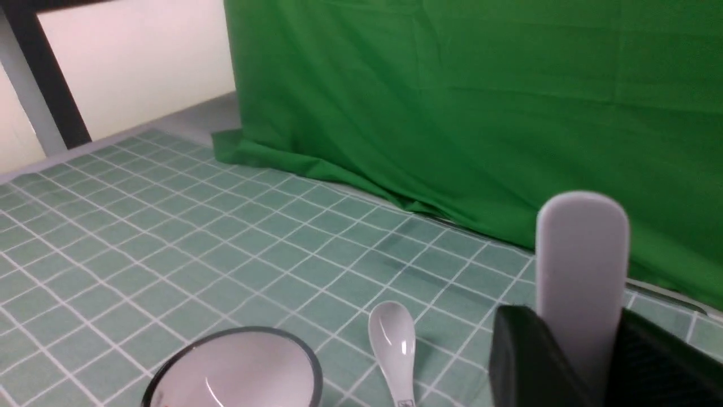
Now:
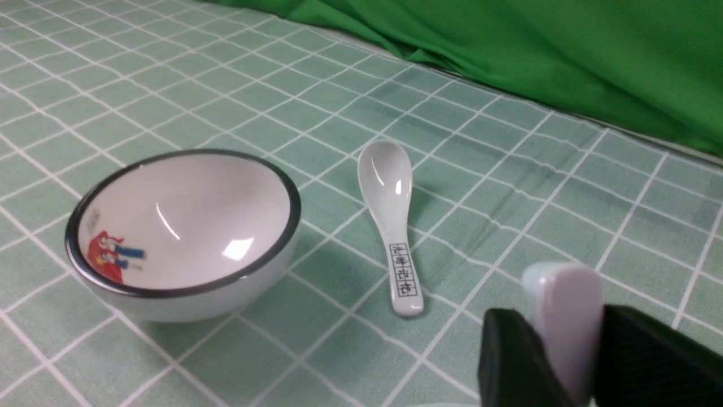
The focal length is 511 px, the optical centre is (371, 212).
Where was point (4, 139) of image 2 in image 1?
[75, 312]
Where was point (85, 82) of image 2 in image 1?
[137, 252]
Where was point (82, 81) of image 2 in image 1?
[134, 250]
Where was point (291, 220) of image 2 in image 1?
[316, 392]
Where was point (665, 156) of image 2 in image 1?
[634, 296]
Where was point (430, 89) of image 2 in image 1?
[427, 238]
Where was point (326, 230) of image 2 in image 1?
[344, 387]
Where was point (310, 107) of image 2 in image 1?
[327, 262]
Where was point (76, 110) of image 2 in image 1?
[132, 280]
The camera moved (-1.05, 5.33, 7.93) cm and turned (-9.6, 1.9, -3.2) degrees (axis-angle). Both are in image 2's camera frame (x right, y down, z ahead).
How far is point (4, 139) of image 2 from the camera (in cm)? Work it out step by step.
Same point in image 1: (75, 312)
Lens distortion: small
Without the rotation = (75, 312) rotated by (9.6, -1.9, 3.2) degrees = (54, 209)
Disparity in y = 209 - 139 = 70 px
Pixels from centre = 209 - 212 = -3 px
Depth = (focal length * move down - pixels from centre * move ahead) / disparity = (511 * 5.33 - (-3) * 7.93) / 70 = (2723.63 - (-23.79)) / 70 = 2747.42 / 70 = 39.2 cm
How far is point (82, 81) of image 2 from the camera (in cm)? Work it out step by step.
Same point in image 1: (134, 250)
Lens distortion: small
Without the rotation = (134, 250) rotated by (9.6, -1.9, 3.2) degrees = (113, 150)
Disparity in y = 150 - 81 = 69 px
Pixels from centre = 150 - 212 = -62 px
Depth = (focal length * move down - pixels from centre * move ahead) / disparity = (511 * 5.33 - (-62) * 7.93) / 69 = (2723.63 - (-491.66)) / 69 = 3215.29 / 69 = 46.6 cm
